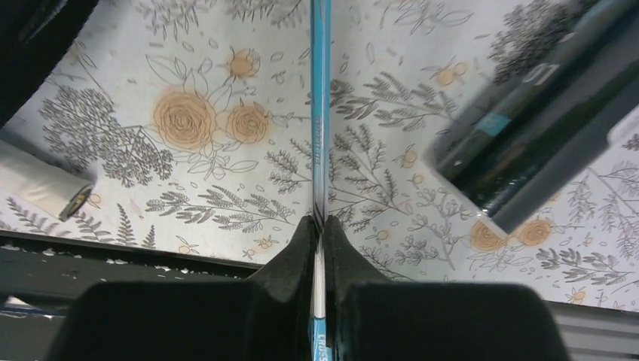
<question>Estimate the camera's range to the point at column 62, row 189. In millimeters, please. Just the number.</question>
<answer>208</answer>
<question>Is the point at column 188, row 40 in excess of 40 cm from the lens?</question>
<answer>No</answer>
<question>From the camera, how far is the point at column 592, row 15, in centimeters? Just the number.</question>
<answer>18.7</answer>
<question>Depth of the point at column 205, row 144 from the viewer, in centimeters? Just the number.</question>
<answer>22.6</answer>
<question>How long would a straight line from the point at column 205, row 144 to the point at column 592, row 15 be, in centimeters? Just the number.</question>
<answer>25.1</answer>
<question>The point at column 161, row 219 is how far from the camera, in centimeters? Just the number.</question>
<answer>24.5</answer>
